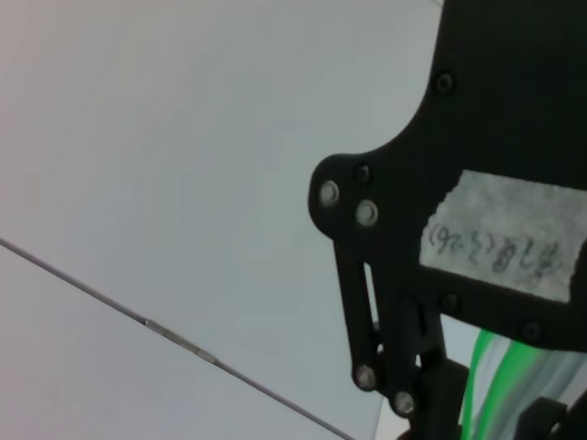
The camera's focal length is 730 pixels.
How far into the scene is the point at column 58, row 340, counting from the camera? No need to be exact. I'd estimate 36cm.
Please tell me the depth of the point at column 196, row 183 as seen from the camera. No need to be exact. 44cm from the camera.
The point at column 201, row 13 — depth? No need to be exact. Depth: 47cm.
